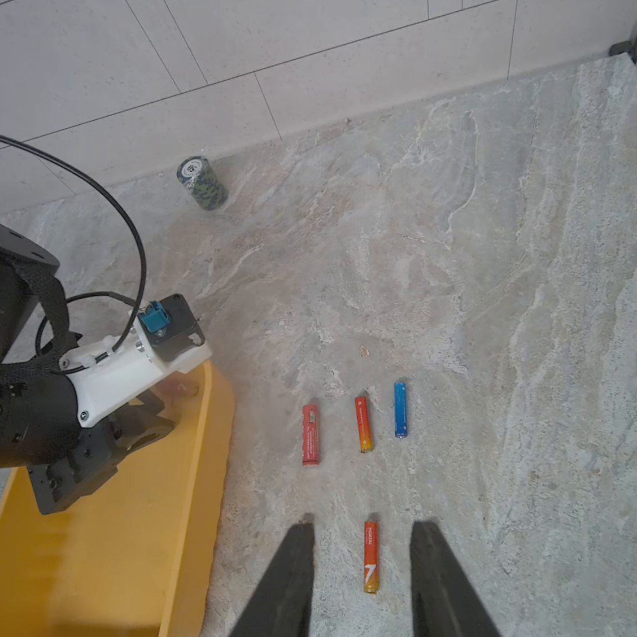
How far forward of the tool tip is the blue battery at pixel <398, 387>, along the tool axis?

Still 21.0 centimeters.

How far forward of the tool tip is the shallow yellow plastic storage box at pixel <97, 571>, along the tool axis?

Still 13.9 centimeters.

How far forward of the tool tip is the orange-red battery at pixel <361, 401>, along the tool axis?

Still 20.6 centimeters.

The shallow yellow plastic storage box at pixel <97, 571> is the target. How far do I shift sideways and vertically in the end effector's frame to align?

Move the gripper 22.8 centimeters to the left and 23.7 centimeters down.

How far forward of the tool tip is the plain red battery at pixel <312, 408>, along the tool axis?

Still 20.7 centimeters.

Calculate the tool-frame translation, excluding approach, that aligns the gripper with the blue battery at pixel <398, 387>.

The in-plane displacement from the gripper axis to the blue battery at pixel <398, 387> amounts to 3.0 centimeters to the right and 10.8 centimeters down.

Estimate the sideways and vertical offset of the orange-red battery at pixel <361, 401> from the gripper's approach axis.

The sideways and vertical offset from the gripper's axis to the orange-red battery at pixel <361, 401> is 0.2 centimeters to the left and 11.9 centimeters down.

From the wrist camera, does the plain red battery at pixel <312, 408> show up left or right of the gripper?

Left, judging by the image.

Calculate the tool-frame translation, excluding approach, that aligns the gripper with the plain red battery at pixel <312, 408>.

The sideways and vertical offset from the gripper's axis to the plain red battery at pixel <312, 408> is 4.6 centimeters to the left and 12.7 centimeters down.

